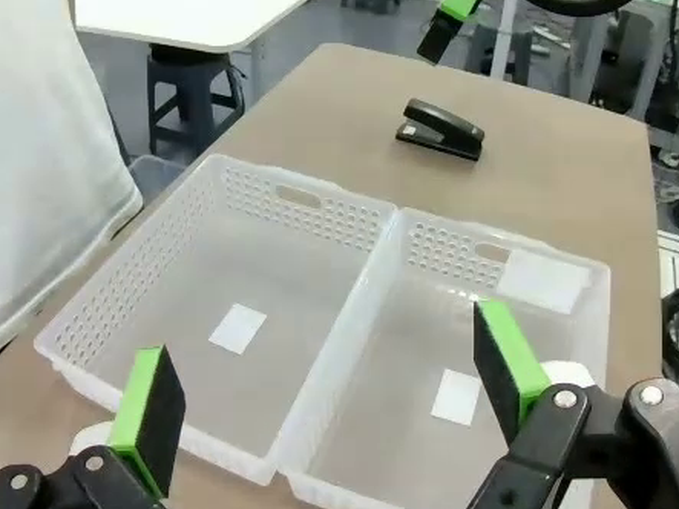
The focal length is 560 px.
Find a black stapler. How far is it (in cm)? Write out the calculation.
Pixel: (431, 128)
Opposite edges: (437, 149), (449, 113)
Size in the image = √((449 - 437)² + (149 - 113)²) = 38 px
Real size ≈ 5.2 cm
Distance = focal length × real size / size in the image = 560 × 5.2 / 38 = 76.6 cm
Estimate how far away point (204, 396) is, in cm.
44.1
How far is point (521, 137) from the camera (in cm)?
77.8
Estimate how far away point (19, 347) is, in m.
0.47
